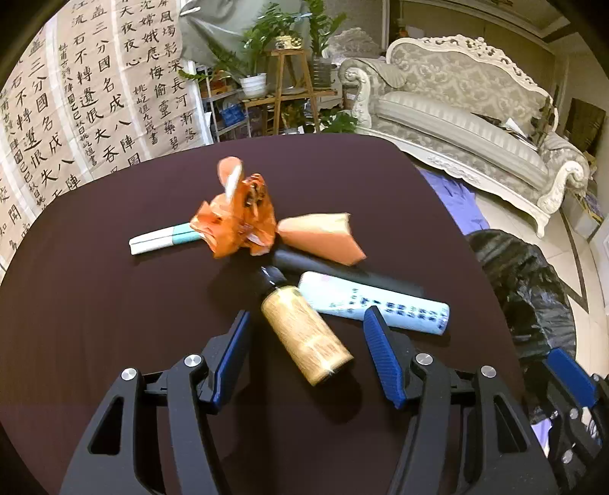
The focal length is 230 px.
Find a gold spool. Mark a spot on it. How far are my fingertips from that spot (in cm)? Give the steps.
Where the fingertips would meet: at (307, 317), depth ≈ 13.1 cm
Gold spool: at (305, 335), depth ≈ 10.3 cm
Ahead = object depth − fingertip depth = 10.3 − 13.1 = -2.8 cm
Right of the fingertips ≈ -0.1 cm
Down from the fingertips ≈ 0.1 cm
Distance = √(ahead² + right² + down²) = √((-2.8)² + (-0.1)² + 0.1²) = 2.8 cm
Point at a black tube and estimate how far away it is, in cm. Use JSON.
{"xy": [331, 269], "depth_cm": 14.2}
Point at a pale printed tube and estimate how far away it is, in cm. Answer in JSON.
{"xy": [393, 307], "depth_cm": 11.8}
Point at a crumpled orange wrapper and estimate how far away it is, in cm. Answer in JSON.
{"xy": [238, 223], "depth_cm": 12.2}
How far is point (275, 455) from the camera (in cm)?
8.2
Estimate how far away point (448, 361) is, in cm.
10.7
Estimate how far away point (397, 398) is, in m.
0.062
